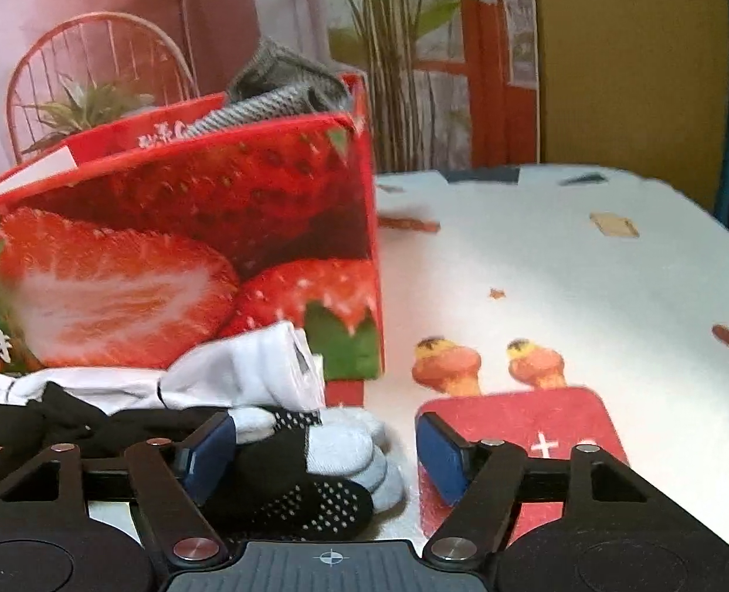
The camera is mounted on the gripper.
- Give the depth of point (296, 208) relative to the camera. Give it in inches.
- 6.6 inches
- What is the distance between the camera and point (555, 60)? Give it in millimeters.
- 522 millimeters
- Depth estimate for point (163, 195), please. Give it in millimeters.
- 163 millimeters
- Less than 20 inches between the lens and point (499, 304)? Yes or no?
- yes
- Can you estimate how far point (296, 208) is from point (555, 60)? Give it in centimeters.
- 55.6 centimeters
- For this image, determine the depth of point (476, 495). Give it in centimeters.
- 7.3 centimeters
